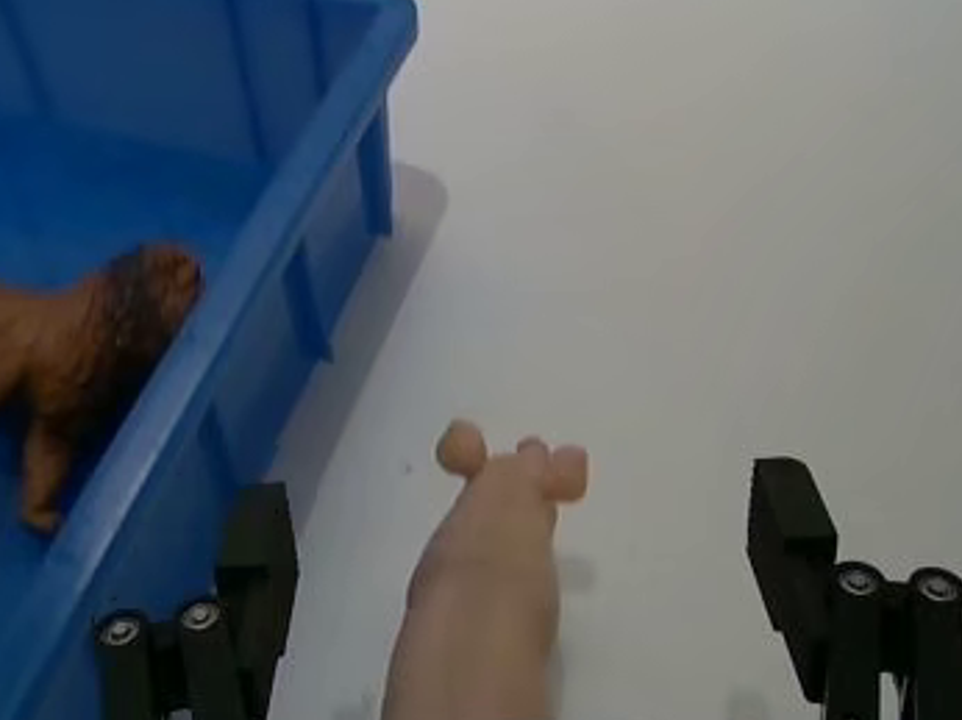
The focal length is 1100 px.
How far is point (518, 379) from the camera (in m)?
0.290
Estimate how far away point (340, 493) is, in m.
0.265
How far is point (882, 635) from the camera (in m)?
0.144
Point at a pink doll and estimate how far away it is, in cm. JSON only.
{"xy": [490, 571], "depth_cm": 19.9}
